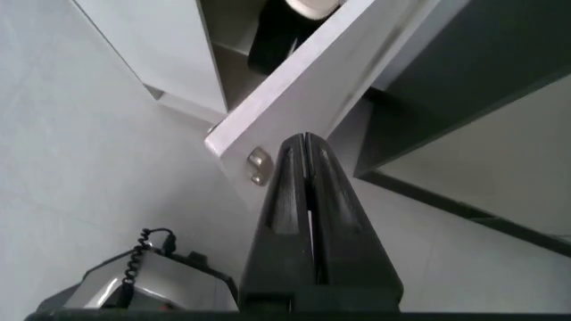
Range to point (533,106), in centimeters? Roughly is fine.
Depth: 40 cm.

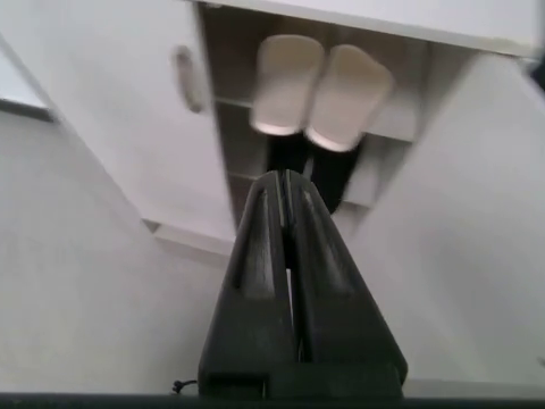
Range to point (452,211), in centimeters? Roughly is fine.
Depth: 45 cm.

